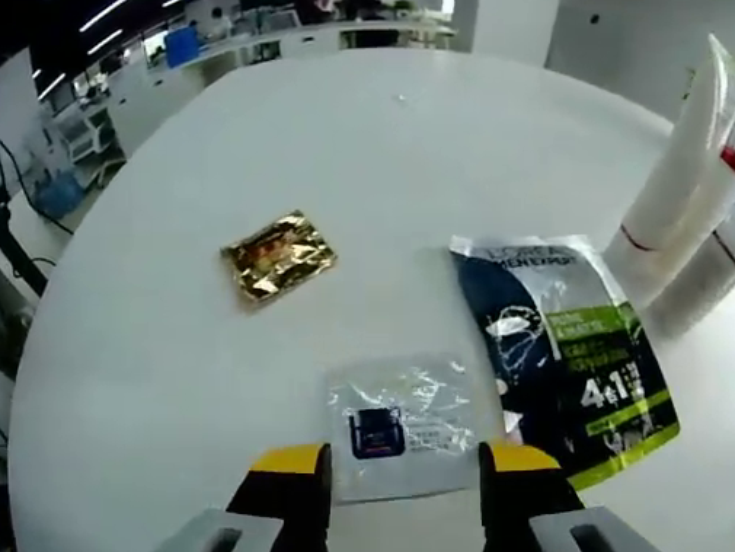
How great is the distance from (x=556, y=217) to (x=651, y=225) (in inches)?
3.26

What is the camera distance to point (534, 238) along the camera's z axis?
0.192 m

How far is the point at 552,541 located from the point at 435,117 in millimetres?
385

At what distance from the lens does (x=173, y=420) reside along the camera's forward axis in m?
0.124

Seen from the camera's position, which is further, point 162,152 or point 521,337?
point 162,152

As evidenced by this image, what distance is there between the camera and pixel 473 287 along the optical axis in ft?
0.530

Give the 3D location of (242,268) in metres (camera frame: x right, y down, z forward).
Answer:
(-0.079, -0.006, 0.183)

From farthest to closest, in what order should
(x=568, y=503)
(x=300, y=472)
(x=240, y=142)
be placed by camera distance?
(x=240, y=142)
(x=300, y=472)
(x=568, y=503)

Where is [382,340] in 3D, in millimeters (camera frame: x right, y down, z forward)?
(7, 31, 148)

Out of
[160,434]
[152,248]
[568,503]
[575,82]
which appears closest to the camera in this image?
[568,503]

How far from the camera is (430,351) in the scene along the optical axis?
5.61 inches

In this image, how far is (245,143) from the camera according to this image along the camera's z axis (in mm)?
309

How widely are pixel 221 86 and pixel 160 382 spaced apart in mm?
724

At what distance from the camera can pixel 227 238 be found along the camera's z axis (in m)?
0.205

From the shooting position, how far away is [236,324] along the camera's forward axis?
159 mm

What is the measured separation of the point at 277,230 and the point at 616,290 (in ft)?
0.774

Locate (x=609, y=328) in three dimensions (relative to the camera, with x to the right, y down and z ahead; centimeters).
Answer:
(14.2, 2.7, 13.9)

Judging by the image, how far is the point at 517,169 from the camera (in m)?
0.252

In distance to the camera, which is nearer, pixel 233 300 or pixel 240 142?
pixel 233 300

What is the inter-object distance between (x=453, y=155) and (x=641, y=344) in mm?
221

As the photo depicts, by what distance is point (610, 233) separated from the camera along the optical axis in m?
0.198

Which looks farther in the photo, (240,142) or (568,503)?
(240,142)

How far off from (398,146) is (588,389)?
254mm
